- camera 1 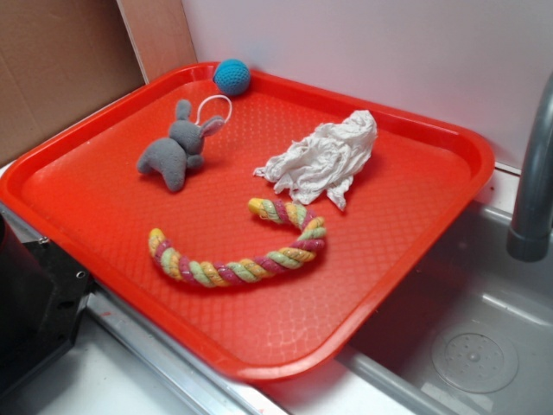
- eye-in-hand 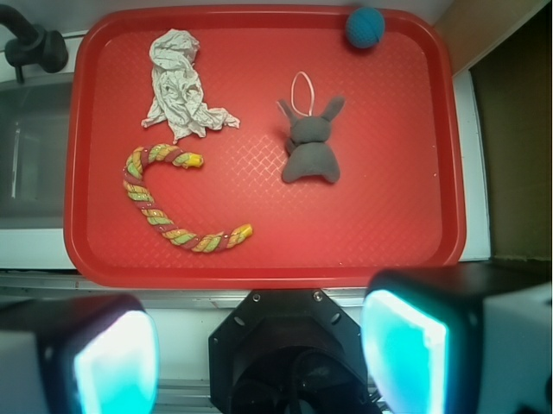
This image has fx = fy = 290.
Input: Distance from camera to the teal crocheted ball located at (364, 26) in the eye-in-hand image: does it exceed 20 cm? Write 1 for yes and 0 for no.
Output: 1
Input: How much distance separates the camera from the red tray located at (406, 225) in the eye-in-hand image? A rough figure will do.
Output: 30 cm.
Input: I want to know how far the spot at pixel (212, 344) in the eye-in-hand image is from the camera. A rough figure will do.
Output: 28 cm.
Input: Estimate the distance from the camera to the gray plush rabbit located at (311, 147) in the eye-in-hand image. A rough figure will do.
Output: 27 cm.
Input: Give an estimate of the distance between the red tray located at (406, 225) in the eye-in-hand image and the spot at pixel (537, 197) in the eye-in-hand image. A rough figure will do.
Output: 13 cm.
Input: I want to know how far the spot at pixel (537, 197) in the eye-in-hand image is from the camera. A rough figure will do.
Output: 25 cm.
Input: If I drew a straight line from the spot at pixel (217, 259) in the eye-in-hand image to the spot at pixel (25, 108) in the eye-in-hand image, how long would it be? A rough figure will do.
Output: 29 cm.
